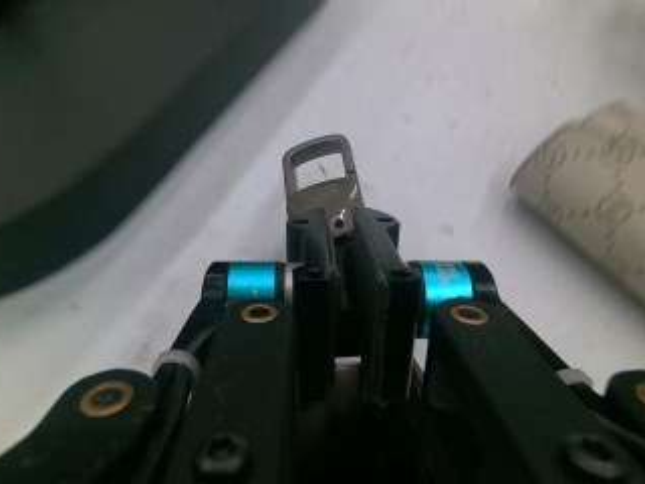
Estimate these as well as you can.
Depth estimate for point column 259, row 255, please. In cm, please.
I'd estimate 14.4 cm.

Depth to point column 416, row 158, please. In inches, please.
6.7 in, roughly.

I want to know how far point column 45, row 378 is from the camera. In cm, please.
About 11.9 cm.

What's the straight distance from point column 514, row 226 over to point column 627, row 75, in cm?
About 11.4 cm, straight-line.

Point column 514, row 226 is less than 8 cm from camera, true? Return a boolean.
False

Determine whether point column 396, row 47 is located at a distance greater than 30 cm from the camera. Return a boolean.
False

